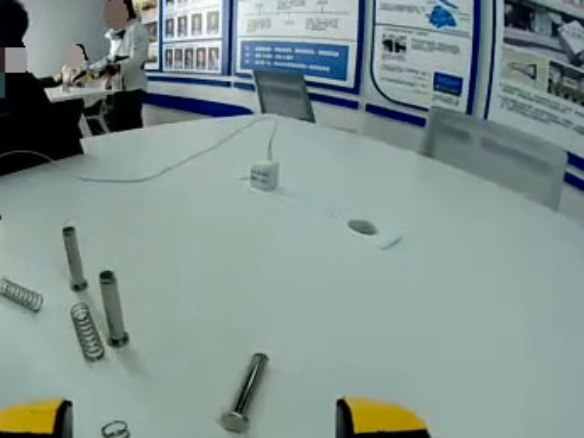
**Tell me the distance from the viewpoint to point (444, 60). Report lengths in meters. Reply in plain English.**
Estimated at 1.78 m.

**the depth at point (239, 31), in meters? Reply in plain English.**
2.67 m.

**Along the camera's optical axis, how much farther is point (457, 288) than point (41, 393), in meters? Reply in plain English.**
It's 0.19 m farther away.

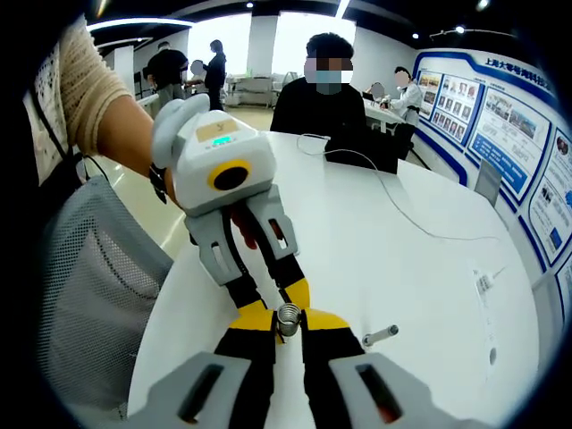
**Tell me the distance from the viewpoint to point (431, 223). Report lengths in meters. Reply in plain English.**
Estimated at 0.35 m.

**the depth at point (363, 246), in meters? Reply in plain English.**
0.29 m.

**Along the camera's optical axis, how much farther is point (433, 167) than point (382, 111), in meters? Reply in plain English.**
It's 0.79 m farther away.

